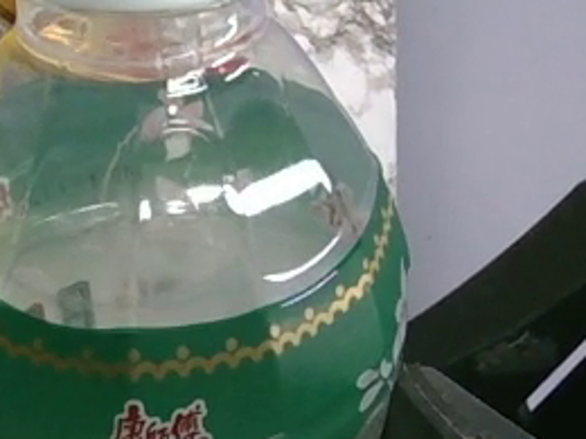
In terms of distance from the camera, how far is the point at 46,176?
105 millimetres

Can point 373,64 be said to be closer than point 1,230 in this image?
No

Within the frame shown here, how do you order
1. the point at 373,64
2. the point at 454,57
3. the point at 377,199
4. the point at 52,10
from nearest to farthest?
1. the point at 52,10
2. the point at 377,199
3. the point at 373,64
4. the point at 454,57

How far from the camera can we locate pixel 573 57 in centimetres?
71.0

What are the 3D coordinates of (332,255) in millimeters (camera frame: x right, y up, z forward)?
(4, -4, 113)

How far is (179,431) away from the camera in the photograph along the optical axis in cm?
10.7

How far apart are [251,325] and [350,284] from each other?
1.4 centimetres

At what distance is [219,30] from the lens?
4.11 inches

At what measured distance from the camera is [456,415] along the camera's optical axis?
12.0 centimetres

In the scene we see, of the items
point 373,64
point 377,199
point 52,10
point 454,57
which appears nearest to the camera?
point 52,10

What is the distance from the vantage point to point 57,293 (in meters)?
0.103

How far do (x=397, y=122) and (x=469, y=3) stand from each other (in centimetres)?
10.4

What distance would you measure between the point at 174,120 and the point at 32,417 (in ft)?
0.119

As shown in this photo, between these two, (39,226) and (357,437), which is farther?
(357,437)

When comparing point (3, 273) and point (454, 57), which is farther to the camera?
point (454, 57)

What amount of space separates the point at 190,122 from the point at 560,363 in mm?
122

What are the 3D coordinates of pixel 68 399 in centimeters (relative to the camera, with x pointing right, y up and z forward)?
(-2.5, -2.0, 10.4)

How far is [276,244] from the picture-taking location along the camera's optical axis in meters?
0.109

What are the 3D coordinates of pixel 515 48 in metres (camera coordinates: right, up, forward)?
(0.157, 0.122, 0.726)

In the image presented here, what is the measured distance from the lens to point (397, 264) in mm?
126

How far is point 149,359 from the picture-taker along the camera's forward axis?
104 millimetres

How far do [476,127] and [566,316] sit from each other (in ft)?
1.880
